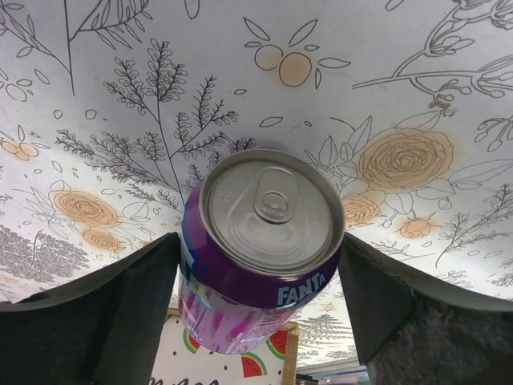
Q: how far are the fingertips from the purple Fanta can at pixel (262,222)? Answer in metres. Use a full sentence.
Distance from the claw tips to the purple Fanta can is estimated at 0.041 m.

